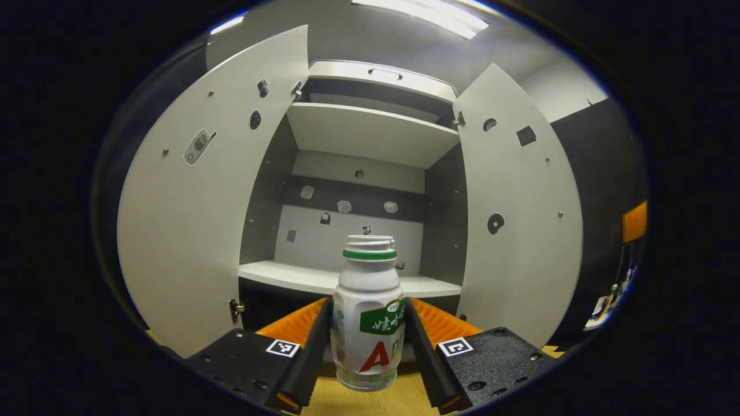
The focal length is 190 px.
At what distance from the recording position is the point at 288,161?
0.53m

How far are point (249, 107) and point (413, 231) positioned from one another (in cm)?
60.5

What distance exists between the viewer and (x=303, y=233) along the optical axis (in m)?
0.56

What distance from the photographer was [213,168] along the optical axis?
172mm

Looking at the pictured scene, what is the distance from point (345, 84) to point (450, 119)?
35.0 centimetres

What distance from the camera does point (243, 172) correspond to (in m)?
0.25

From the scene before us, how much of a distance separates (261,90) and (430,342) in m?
0.41

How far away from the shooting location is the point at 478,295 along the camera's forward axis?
0.918ft

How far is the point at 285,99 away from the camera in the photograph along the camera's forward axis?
12.74 inches

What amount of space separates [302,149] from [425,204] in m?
0.49

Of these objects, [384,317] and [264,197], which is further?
[264,197]

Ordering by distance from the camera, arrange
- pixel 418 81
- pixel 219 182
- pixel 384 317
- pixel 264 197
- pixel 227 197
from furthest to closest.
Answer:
pixel 418 81 > pixel 264 197 > pixel 227 197 > pixel 219 182 > pixel 384 317

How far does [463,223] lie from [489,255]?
127 millimetres

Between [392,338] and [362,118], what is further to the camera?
[362,118]

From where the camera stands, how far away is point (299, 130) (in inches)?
19.15

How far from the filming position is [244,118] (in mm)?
207

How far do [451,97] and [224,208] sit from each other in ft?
2.25

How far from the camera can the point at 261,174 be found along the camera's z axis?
0.35 meters

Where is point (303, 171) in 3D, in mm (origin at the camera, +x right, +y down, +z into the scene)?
(-223, -151, 589)

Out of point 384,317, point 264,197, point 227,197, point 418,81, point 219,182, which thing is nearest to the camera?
point 384,317

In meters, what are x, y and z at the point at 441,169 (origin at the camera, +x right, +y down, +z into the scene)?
(0.234, -0.153, 0.545)

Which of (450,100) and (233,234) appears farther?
(450,100)

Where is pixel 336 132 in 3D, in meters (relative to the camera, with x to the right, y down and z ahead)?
(-0.095, -0.263, 0.490)
